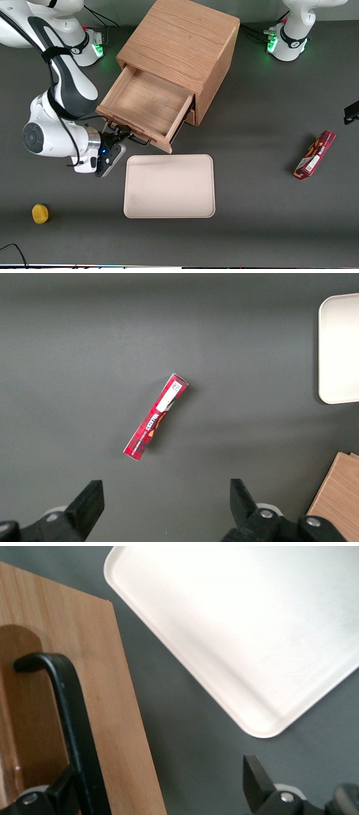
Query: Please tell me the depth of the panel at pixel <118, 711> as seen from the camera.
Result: 0.218 metres
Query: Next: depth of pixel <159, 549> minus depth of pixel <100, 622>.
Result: 0.155 metres
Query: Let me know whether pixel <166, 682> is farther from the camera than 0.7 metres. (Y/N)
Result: N
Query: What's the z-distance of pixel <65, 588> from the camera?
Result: 0.210 metres
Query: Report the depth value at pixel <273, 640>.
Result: 0.331 metres
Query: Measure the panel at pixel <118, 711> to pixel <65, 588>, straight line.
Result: 0.111 metres
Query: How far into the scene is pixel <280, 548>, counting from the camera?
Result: 0.319 metres
